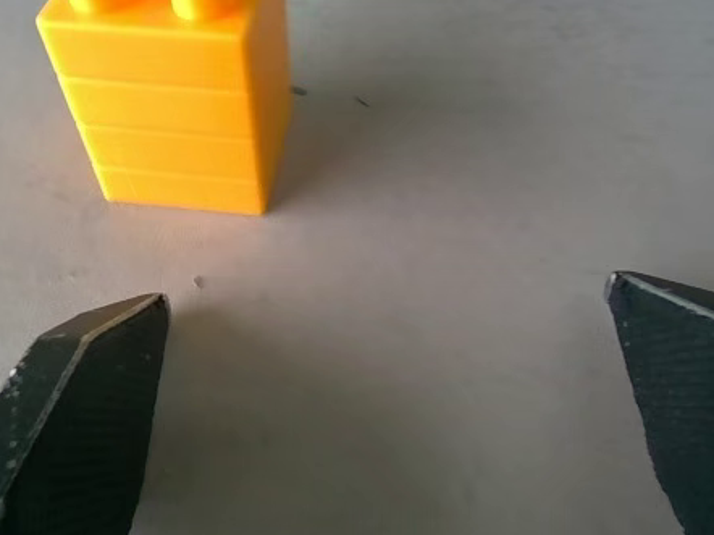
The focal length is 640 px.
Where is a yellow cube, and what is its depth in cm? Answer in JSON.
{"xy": [170, 57], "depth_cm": 9.6}
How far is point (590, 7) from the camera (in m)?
0.16
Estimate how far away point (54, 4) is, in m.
0.10
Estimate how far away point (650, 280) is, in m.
0.09
